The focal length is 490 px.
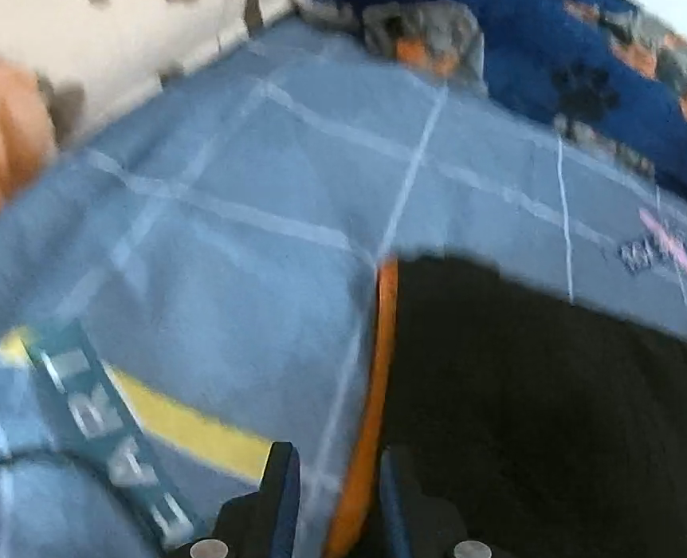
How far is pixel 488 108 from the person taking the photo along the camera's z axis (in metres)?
0.461

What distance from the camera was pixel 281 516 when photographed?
0.088 metres

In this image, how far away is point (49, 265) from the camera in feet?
0.676

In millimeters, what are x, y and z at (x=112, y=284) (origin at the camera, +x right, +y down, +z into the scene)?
(-107, 1, 210)

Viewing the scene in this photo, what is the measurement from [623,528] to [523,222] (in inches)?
8.75

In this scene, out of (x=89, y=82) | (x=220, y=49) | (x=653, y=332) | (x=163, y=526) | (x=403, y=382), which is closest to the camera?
(x=163, y=526)

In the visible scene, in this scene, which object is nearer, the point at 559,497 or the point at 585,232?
the point at 559,497

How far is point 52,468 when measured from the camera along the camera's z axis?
0.467 feet

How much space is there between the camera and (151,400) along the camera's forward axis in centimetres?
17.8

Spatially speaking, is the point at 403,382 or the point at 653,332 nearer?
the point at 403,382

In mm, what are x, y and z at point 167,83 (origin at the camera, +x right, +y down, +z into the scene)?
(-139, -161, 356)

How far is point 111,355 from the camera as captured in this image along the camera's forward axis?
0.185m

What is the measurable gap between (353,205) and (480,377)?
143 mm

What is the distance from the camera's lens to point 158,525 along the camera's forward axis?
0.135 metres

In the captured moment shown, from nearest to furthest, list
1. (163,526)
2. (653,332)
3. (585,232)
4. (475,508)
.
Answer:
(163,526)
(475,508)
(653,332)
(585,232)

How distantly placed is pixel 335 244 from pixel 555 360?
129 mm

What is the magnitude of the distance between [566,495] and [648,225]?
0.326 m

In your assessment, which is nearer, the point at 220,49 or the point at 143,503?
the point at 143,503

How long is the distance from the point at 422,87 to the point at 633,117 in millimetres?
231

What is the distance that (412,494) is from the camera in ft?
0.306

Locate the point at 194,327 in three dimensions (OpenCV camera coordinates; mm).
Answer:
(-66, 21, 208)

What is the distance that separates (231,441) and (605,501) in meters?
0.158

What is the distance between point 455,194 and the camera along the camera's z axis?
0.333 metres
